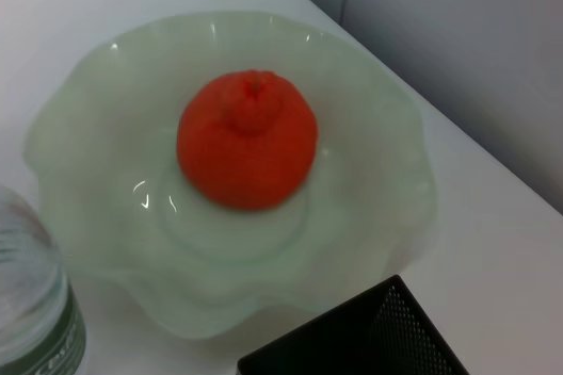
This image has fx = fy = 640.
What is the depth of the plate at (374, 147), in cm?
39.1
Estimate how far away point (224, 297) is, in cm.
35.2
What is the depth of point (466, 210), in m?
0.408
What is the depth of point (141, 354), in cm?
33.0
